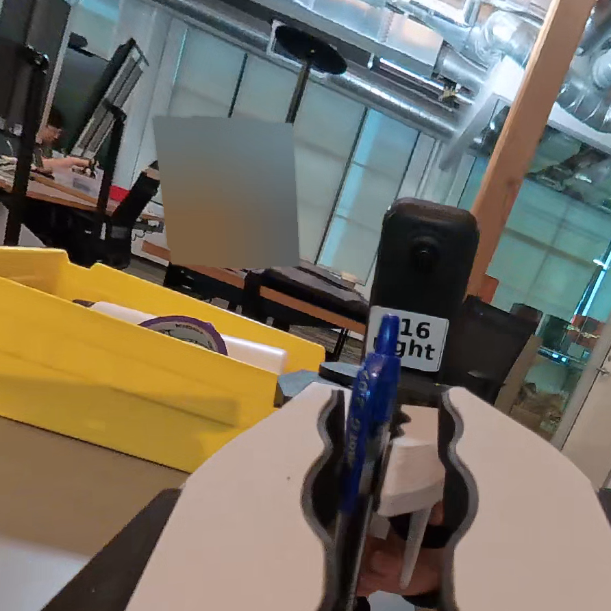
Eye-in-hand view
**Question:** Give the 3D distance separating the surface at 514,12 and the surface at 433,331. I need it in centimeters. Roughly is fine.
**Answer:** Around 423 cm

**Question:** For the surface at 433,331 and the surface at 514,12, which is farther from the camera?
**Answer:** The surface at 514,12

**Question:** Distance of the surface at 187,309 from the lens (centimeters)? Roughly is fine.
**Answer:** Around 62 cm

